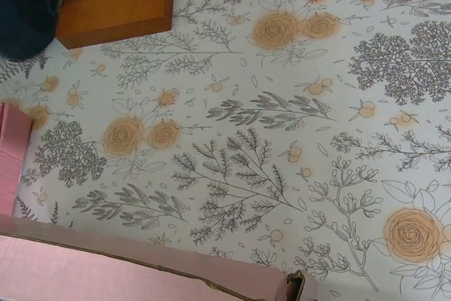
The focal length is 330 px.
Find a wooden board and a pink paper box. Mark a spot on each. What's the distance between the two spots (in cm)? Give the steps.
Wooden board: at (89, 21), depth ≈ 32.8 cm
Pink paper box: at (15, 123), depth ≈ 30.2 cm
Difference in the image plane ≈ 12.3 cm
Depth difference = 32.8 − 30.2 = 2.6 cm
Total distance = √(difference in the image plane² + depth difference²) = √(12.3² + 2.6²) = 12.6 cm
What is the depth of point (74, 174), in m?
0.297
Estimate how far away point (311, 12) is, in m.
0.303
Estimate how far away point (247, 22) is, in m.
0.314
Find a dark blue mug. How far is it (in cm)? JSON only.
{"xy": [28, 19], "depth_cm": 32.6}
